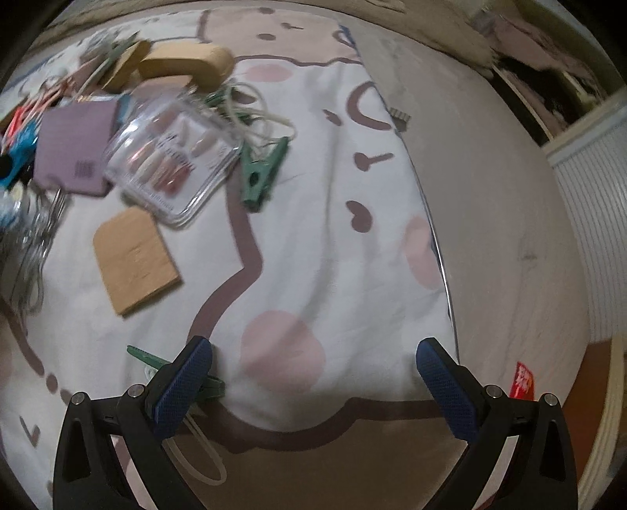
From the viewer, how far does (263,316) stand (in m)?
0.111

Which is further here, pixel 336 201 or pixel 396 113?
pixel 396 113

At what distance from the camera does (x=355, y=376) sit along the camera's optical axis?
0.356 ft

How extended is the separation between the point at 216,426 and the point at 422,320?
0.120 m

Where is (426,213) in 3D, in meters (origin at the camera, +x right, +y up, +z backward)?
(0.073, 0.037, -0.145)

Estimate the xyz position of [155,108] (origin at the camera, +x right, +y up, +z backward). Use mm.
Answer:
(-94, 94, -94)

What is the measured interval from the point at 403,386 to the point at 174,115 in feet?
0.648

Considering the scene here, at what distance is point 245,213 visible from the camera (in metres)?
0.123

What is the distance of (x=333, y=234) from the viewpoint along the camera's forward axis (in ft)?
0.429

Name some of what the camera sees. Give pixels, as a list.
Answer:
- green peg (157, 361)
- clear case (173, 157)

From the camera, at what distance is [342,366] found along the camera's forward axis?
109 mm

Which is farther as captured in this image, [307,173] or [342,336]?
[307,173]

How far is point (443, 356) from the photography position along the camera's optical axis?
8.6 centimetres

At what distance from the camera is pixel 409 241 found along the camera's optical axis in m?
0.137

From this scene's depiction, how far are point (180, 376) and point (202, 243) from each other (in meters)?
0.067

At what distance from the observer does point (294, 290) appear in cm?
11.8

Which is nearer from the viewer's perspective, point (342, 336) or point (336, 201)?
point (342, 336)

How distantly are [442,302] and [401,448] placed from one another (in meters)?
0.091
